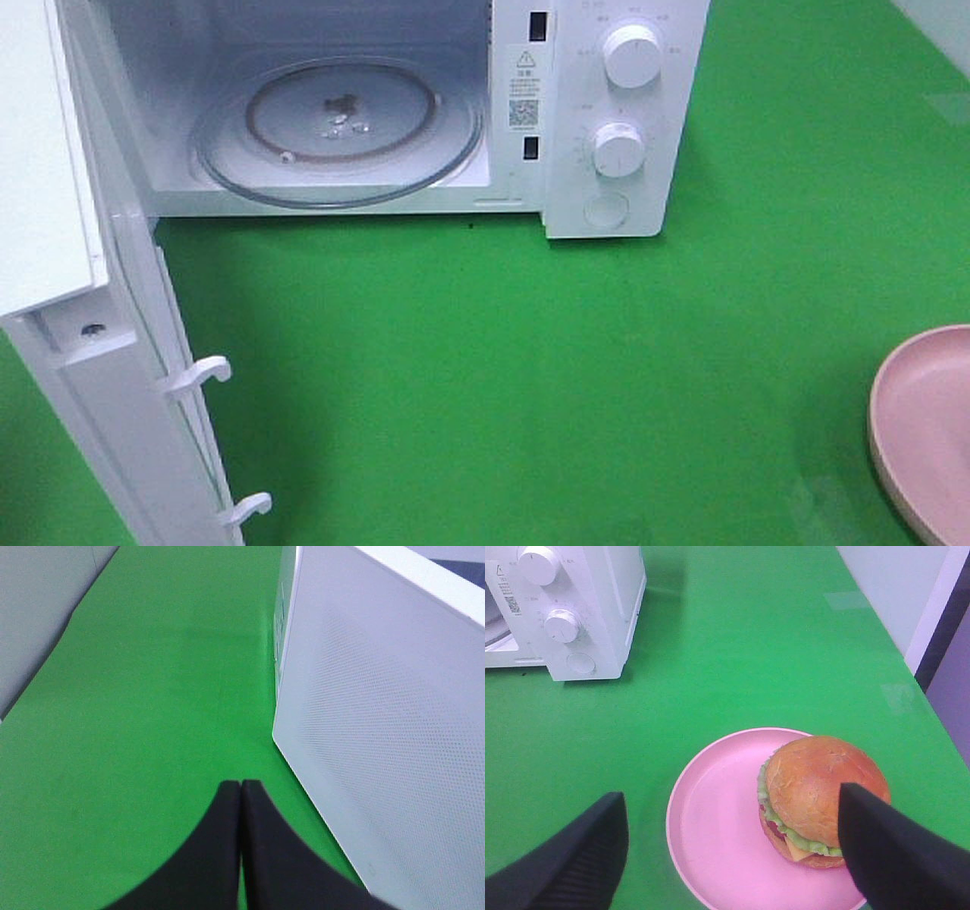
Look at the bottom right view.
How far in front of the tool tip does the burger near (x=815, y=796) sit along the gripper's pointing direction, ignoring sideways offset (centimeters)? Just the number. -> 15.9
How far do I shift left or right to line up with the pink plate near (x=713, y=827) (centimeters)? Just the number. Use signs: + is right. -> -1.1
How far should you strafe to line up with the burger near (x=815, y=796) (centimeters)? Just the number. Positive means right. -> 7.3
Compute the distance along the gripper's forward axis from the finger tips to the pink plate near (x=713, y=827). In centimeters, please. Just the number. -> 22.0
